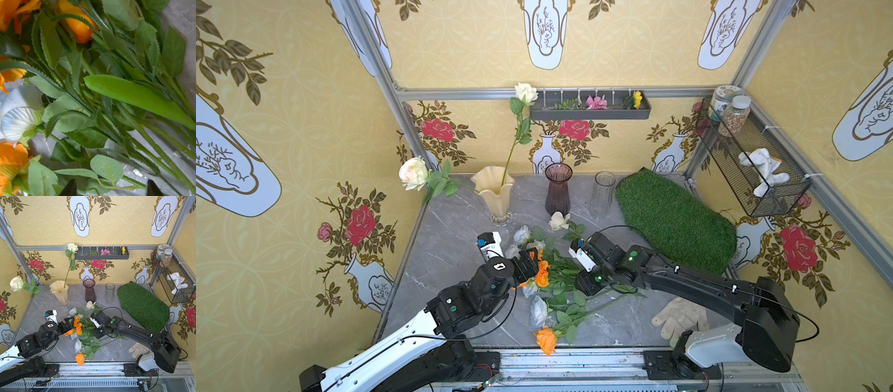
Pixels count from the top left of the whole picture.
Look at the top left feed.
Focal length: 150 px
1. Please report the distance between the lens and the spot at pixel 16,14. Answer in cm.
Somewhere near 9.2 centimeters.
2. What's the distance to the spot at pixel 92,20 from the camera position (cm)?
13.2 centimeters or so.
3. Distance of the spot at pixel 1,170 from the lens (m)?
About 0.181 meters from the camera.
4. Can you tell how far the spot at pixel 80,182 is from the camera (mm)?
About 188 millimeters.
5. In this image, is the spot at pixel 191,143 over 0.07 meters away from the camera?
yes
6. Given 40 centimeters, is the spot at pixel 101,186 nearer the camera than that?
yes
